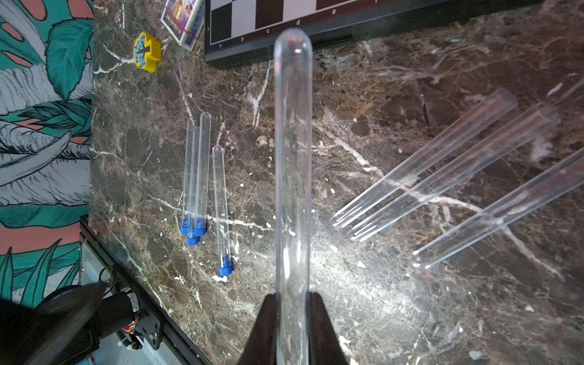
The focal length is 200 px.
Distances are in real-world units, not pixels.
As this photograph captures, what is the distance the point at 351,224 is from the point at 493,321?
0.387ft

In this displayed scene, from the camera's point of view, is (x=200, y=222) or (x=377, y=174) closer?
(x=377, y=174)

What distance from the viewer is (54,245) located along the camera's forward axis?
524 millimetres

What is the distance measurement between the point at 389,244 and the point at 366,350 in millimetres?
104

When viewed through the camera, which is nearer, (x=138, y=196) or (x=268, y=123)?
(x=268, y=123)

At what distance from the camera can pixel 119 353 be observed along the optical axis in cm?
49.5

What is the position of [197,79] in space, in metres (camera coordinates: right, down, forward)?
(-0.129, -0.141, 0.286)

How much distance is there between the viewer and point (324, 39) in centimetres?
18.0

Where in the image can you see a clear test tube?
(292, 158)

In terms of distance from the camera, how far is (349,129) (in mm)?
190

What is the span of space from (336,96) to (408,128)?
69 millimetres

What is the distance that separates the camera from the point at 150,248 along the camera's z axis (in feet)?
1.261

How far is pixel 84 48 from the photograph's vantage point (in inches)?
18.22

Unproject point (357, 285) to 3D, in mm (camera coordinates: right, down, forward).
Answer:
(66, 88, 198)

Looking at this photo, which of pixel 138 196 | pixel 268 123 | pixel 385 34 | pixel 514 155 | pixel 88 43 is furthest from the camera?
pixel 88 43

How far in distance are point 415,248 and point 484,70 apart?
0.131m

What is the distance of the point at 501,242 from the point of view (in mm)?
145

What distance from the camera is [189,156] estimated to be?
0.307 meters
